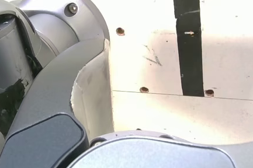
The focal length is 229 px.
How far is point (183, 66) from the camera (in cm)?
21.3
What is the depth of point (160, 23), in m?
0.20
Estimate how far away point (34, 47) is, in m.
0.16
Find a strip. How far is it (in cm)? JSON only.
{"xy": [188, 15], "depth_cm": 18.7}
